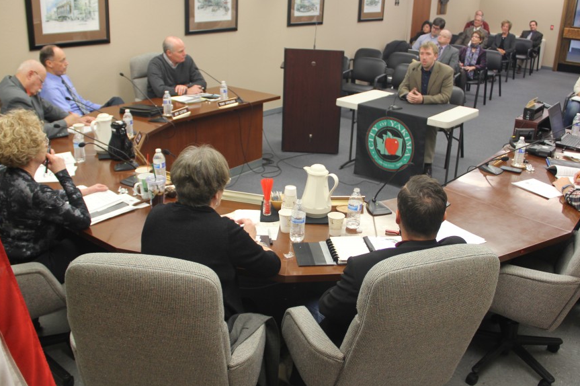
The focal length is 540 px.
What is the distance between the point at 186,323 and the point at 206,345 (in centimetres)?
11

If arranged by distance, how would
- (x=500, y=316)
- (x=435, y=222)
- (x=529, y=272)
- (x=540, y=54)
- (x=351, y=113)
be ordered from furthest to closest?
1. (x=540, y=54)
2. (x=351, y=113)
3. (x=500, y=316)
4. (x=529, y=272)
5. (x=435, y=222)

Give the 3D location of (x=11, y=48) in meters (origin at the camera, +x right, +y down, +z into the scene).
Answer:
(-2.31, -1.20, 4.54)

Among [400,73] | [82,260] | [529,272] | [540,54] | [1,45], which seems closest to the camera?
[82,260]

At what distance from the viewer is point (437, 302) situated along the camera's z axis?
1.65 metres

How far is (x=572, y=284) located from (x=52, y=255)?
2.34 metres

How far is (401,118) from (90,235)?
3020 mm

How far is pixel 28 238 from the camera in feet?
7.98

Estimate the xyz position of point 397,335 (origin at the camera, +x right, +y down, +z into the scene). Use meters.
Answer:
(0.34, 0.45, 1.69)

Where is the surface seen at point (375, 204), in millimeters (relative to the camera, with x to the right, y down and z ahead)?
(450, 62, 2832)

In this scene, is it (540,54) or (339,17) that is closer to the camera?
(339,17)

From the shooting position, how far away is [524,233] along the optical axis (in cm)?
266

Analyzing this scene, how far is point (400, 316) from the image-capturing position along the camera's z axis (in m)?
1.64

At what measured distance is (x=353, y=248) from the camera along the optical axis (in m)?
2.40

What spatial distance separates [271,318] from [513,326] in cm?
137

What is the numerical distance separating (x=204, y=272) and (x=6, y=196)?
1.32 meters

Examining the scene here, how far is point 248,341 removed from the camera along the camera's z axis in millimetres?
1862

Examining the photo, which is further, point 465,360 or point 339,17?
point 339,17

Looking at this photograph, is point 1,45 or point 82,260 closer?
point 82,260

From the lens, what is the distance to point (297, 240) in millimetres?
2458

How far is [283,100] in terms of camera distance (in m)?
5.73

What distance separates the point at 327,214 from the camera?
2.67 metres

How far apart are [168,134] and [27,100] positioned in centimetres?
109
